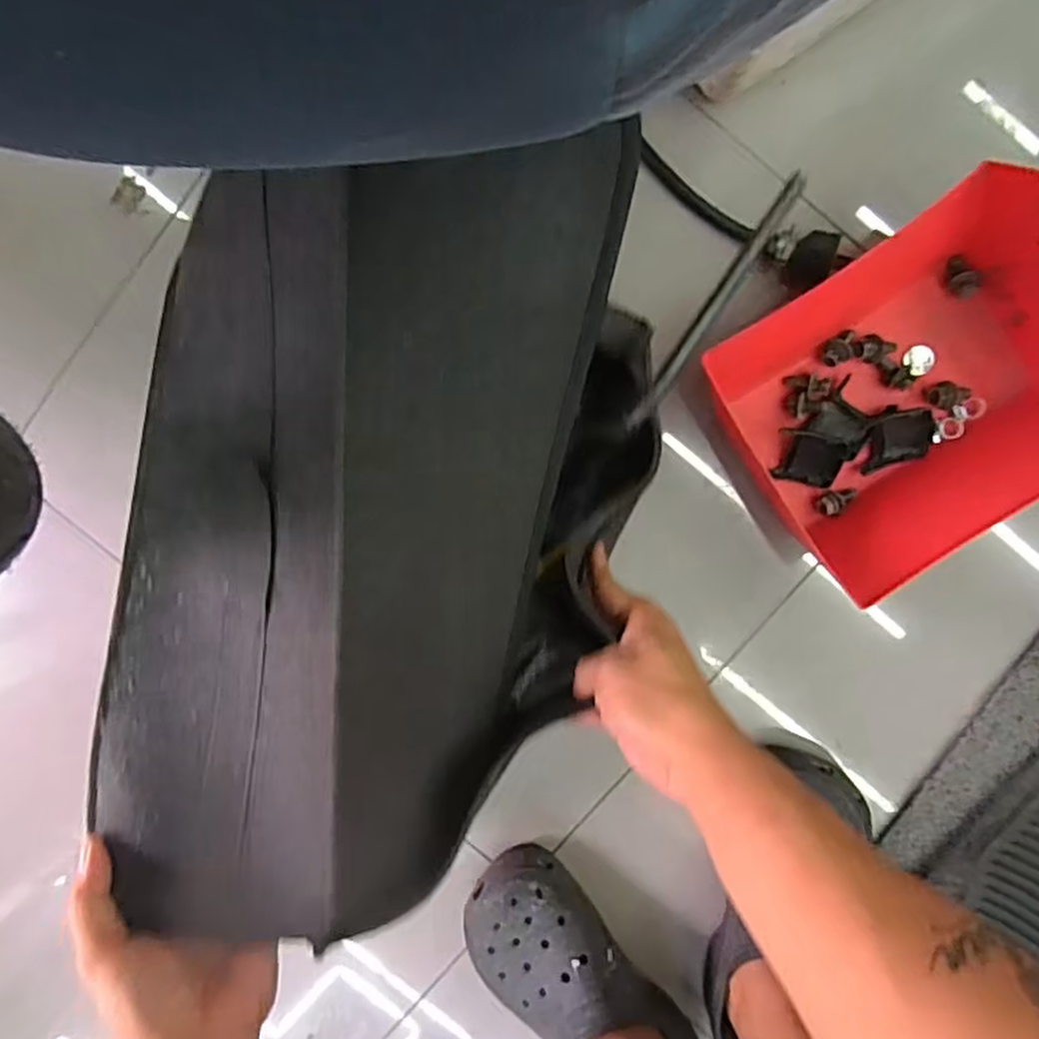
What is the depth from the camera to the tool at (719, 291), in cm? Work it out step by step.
Edges: (804, 174), (629, 431)
Real size across the view ~ 16.3 cm
Size in pixels = sqrt((804 - 629)**2 + (431 - 174)**2) = 311 px
Focal length ~ 740 px
Distance from the camera = focal length * real size / size in pixels = 740 * 16.3 / 311 = 38.8 cm
